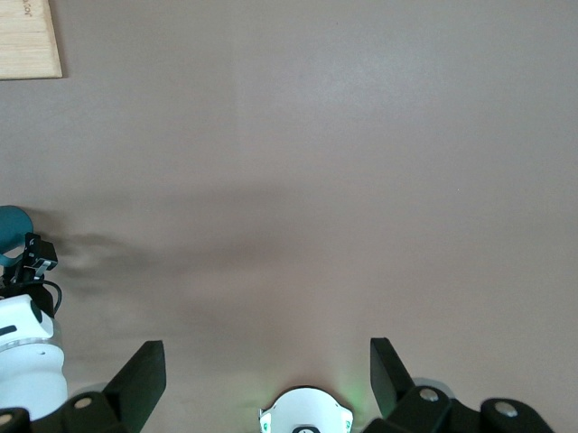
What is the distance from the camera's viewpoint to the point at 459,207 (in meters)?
0.602

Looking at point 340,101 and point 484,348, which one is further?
point 484,348

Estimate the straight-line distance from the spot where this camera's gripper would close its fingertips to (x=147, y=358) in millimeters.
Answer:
54

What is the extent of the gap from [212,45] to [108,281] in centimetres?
45.9

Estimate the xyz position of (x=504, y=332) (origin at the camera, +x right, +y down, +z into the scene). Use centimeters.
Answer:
(40.6, 21.9, 66.0)

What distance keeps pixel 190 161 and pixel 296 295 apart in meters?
0.306

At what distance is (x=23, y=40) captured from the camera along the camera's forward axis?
0.542 m

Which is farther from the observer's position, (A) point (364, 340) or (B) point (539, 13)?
(A) point (364, 340)

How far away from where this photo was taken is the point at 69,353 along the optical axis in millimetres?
689

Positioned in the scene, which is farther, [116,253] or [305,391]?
[305,391]

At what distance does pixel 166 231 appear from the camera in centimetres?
62.2

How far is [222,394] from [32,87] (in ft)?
2.148

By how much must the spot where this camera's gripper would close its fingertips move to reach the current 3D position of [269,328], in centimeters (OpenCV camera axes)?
(-3.1, 15.2, 50.3)

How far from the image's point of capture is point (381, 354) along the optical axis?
0.132 meters

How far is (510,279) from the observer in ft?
2.075

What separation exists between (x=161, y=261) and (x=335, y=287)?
323 mm

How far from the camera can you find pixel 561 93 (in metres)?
0.552

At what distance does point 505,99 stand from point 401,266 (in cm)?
32.2

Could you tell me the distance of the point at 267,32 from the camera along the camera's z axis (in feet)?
1.767

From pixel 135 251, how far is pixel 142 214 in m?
0.072

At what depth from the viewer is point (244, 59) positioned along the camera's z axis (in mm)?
549

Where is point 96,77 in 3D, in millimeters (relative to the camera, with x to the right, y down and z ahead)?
(-315, -228, 559)

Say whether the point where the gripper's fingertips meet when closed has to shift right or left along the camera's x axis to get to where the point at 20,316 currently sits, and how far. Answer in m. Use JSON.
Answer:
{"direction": "left", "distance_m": 0.321}

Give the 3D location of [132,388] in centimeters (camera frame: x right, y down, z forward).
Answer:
(-5.5, 5.9, 11.9)

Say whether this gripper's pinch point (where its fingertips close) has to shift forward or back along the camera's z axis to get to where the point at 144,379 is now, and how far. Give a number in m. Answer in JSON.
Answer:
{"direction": "back", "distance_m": 0.035}
